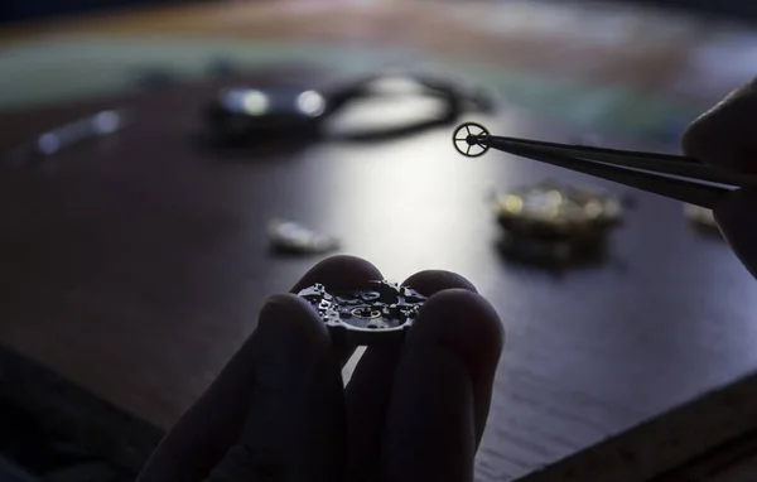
| the circular metal object at (366,311) tip-to-tip length (centimetres) | 2.3 |
| depth reading for the metal tool at (615,165) (centimetres) | 36.7 |
